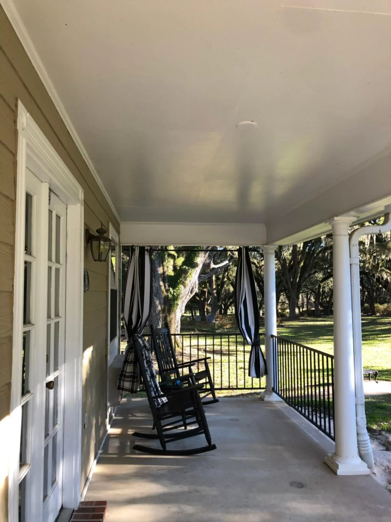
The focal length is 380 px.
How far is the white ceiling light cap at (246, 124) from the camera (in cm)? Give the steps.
Edge pixels: (236, 124), (257, 125)
Physical size ≈ 10.8 cm
Apparent size = sqrt((257 - 236)^2 + (125 - 124)^2) = 21 px
Distance from the camera = focal length * physical size / apparent size = 380 * 10.8 / 21 = 195.4 cm
